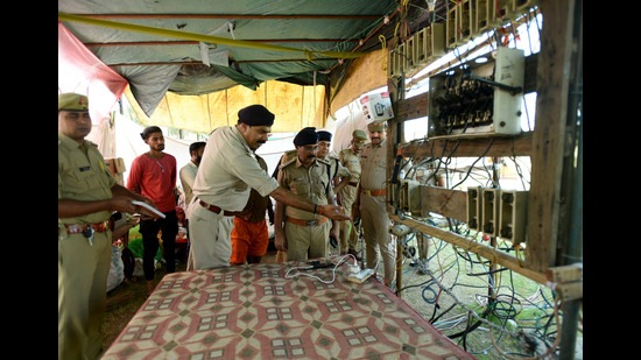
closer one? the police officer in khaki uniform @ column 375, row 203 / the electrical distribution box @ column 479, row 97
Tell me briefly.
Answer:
The nearer one is the electrical distribution box.
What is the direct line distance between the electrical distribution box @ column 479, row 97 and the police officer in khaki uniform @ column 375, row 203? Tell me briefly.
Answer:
It's about 199 cm.
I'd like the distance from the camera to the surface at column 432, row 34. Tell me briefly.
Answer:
It's roughly 172 cm from the lens.
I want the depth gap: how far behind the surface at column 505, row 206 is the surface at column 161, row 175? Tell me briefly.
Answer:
Roughly 175 cm farther from the camera.
